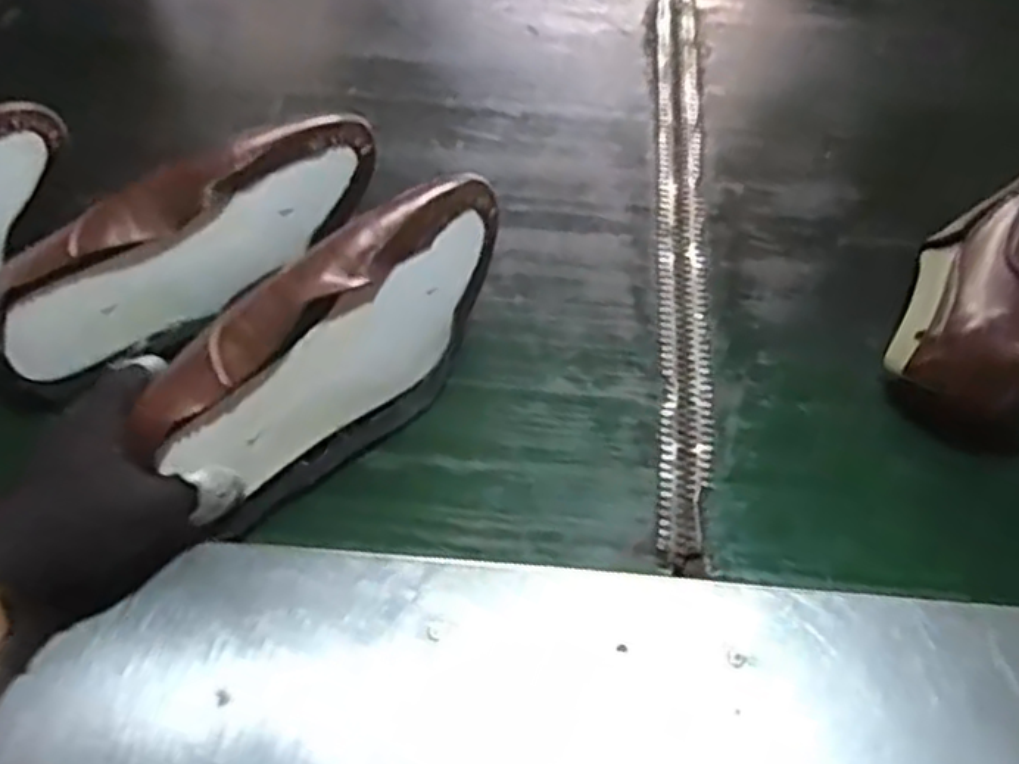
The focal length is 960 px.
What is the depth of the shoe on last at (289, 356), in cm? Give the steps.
Edges: (134, 454), (497, 201)
Real span ≈ 26.4 cm
Apparent span = √((497 - 134)² + (454 - 201)²) = 442 px
Depth = focal length · real span / apparent span = 960 · 26.4 / 442 = 57.3 cm
